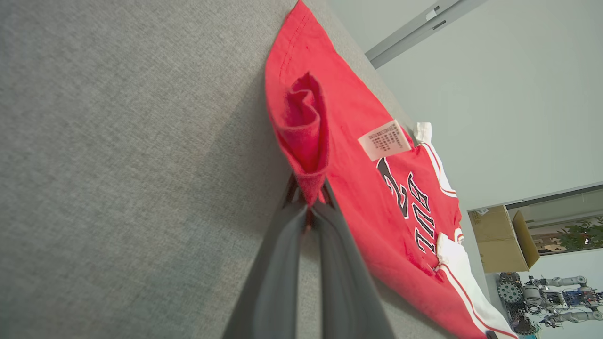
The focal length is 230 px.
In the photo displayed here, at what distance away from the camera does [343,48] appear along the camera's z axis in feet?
0.909

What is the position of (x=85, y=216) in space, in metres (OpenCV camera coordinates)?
(-0.082, 0.021, 0.084)

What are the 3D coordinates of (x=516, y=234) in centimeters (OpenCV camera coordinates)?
(109.5, 37.1, 113.2)

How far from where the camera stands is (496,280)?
2132mm

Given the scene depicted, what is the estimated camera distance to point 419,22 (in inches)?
23.33

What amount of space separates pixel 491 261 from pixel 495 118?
78.0cm

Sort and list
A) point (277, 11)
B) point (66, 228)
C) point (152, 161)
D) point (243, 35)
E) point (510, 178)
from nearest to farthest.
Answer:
point (66, 228) < point (152, 161) < point (243, 35) < point (277, 11) < point (510, 178)

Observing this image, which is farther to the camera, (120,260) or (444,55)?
(444,55)

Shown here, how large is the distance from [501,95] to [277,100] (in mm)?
832

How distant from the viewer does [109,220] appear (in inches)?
3.48

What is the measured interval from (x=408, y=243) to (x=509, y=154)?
90.6cm

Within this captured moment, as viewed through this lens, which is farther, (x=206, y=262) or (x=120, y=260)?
(x=206, y=262)

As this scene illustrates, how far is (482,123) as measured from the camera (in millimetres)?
762

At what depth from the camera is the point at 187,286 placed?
10.2 centimetres

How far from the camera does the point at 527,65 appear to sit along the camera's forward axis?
60.7cm

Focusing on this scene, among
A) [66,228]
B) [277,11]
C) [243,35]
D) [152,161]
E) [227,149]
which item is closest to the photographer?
[66,228]

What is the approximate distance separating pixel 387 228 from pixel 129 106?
204mm

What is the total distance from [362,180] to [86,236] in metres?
0.175

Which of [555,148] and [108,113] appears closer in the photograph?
[108,113]

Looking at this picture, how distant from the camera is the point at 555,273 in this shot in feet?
7.256

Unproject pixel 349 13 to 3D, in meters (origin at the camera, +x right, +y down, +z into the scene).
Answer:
(0.126, -0.391, 0.604)

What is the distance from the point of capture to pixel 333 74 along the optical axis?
0.224m

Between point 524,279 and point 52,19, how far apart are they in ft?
10.546
